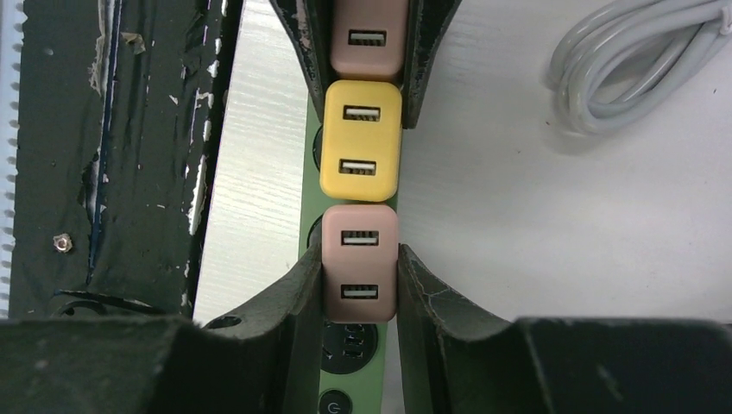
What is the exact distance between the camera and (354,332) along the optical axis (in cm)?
18.4

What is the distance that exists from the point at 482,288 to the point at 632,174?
0.10 meters

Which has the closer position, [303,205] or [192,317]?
[303,205]

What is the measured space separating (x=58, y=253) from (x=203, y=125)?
12.1 centimetres

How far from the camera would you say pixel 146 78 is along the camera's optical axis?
209mm

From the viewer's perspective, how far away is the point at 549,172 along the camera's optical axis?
0.649 feet

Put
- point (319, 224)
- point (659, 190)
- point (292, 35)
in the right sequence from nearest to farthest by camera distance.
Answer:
point (292, 35) < point (319, 224) < point (659, 190)

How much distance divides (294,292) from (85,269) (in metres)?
0.20

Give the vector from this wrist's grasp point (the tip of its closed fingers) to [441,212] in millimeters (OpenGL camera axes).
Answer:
(44, 14, -56)

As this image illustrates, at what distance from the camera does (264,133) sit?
208mm

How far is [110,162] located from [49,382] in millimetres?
226

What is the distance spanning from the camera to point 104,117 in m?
0.21

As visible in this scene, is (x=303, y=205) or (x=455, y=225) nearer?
(x=303, y=205)

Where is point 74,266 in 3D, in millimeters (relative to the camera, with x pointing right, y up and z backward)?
(-176, -36, -225)

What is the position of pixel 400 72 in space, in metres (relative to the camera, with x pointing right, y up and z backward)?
(0.012, 0.045, -0.123)

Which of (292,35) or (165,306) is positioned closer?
(292,35)

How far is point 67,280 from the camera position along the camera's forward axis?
0.23m

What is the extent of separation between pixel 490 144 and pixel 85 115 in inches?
8.94

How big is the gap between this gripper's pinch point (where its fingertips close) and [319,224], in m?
0.03

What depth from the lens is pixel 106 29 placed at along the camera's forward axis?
204mm

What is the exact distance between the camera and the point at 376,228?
0.12m

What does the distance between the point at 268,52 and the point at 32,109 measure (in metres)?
0.14

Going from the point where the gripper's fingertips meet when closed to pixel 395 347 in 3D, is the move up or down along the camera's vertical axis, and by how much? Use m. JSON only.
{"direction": "down", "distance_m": 0.065}

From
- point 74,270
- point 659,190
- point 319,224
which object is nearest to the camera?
point 319,224

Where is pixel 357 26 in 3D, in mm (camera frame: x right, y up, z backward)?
(-2, 59, -120)

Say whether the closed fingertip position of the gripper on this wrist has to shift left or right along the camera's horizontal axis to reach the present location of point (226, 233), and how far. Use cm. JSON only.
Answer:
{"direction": "left", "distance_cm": 7.9}

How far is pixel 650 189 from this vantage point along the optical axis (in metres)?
0.20
